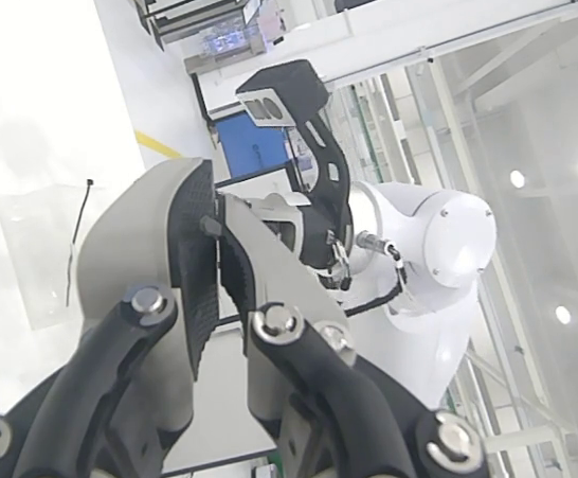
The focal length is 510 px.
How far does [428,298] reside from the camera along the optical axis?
39.5 cm

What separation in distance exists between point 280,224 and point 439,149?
18.222 feet

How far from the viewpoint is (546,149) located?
15.123 feet

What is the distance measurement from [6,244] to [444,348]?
35.0cm

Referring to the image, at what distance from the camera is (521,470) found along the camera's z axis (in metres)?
5.529

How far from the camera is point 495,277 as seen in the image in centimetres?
549.2

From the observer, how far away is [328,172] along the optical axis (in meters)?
0.352

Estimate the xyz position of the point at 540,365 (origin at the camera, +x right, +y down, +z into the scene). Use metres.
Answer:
(2.516, 1.252, 5.484)

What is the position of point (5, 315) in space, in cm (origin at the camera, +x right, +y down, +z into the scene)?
(-17.8, 4.8, 27.9)

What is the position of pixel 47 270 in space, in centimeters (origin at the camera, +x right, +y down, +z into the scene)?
(-18.4, 2.5, 33.9)

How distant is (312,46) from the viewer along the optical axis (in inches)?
157.36

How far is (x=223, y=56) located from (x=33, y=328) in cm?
450.3

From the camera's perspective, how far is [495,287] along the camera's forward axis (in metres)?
5.566

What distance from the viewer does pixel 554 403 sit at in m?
5.458

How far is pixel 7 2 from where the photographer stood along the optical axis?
375 mm
